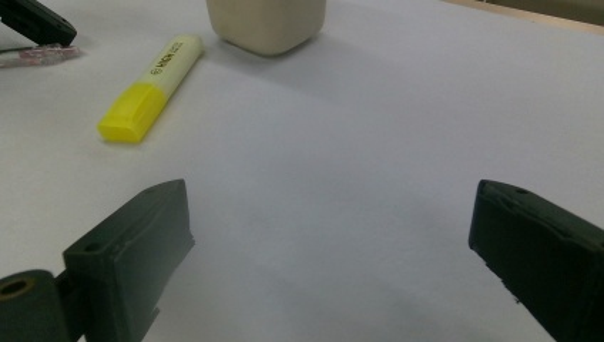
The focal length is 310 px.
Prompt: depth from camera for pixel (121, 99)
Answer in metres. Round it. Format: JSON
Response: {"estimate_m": 0.18}

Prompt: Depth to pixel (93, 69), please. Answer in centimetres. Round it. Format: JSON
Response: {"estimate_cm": 23}

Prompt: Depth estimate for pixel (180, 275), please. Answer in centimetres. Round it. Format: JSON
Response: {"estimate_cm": 13}

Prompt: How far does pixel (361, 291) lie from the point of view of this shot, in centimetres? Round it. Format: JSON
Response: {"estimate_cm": 12}

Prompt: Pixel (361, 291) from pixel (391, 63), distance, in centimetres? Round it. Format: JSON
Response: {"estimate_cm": 19}

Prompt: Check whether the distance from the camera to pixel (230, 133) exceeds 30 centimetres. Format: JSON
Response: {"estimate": false}

